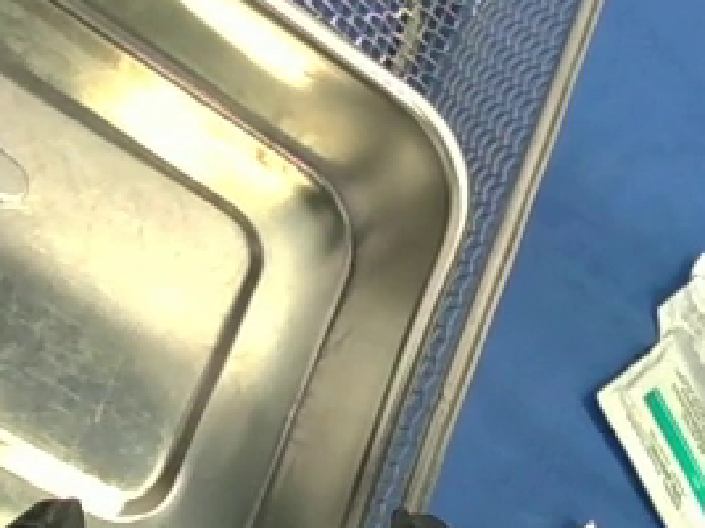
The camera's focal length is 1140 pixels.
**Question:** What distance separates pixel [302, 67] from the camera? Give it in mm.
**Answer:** 310

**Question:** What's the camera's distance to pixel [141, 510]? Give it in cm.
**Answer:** 28.0

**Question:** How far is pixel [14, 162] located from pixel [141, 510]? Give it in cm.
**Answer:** 9.4

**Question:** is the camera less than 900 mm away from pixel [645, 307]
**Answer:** Yes

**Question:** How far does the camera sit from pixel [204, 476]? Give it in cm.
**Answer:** 29.2

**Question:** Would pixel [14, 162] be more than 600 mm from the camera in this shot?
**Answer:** No

